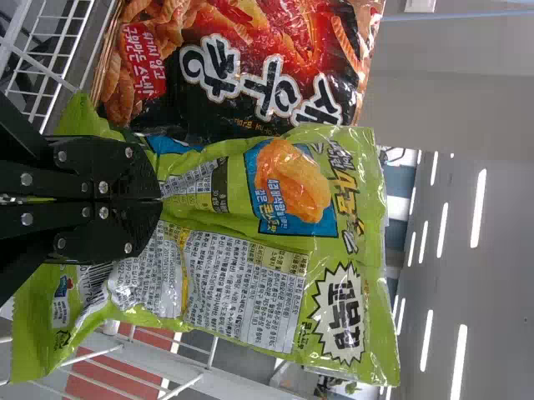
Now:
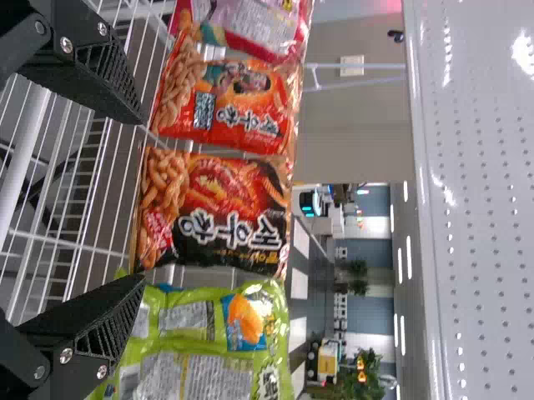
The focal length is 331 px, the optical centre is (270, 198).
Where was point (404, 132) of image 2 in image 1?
[469, 91]
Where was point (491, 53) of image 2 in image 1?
out of view
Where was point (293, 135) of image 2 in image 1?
out of view
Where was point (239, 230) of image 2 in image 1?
[281, 90]
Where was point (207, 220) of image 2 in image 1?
[229, 57]
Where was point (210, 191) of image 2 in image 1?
[242, 12]
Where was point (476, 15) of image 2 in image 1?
out of view
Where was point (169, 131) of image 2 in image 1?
out of view
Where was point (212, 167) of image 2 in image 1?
out of view
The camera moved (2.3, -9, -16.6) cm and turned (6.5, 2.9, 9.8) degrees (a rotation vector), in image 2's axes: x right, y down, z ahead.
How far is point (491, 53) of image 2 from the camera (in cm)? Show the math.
In image 1: out of view, so can't triangulate
Estimated depth ≈ 45.9 cm
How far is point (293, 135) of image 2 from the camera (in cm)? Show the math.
In image 1: out of view, so can't triangulate
Estimated depth ≈ 48.4 cm
